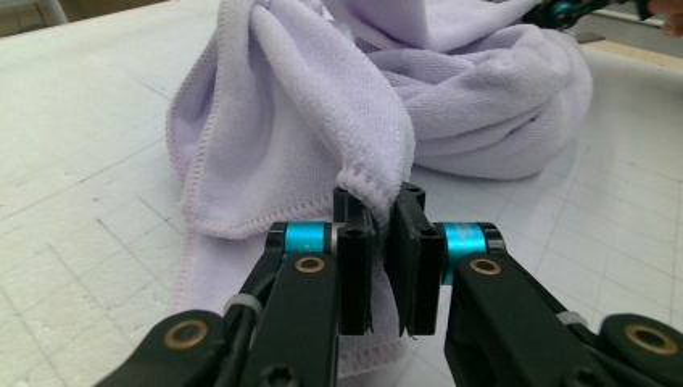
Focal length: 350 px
Question: What is the distance between the camera and the point at 16,68?
Answer: 0.257 metres.

Question: Between the towel at pixel 322,104 and the point at 533,147, which is nearer the lens?
Answer: The towel at pixel 322,104.

Question: Say which is more distant from the camera: the point at 566,212 or the point at 239,155.
Answer: The point at 566,212.

Question: I'm trying to tell which is farther from the camera, the point at 434,247 or the point at 519,112.
Answer: The point at 519,112.

Question: From the camera, how far is the point at 290,262?
Answer: 0.071 metres.

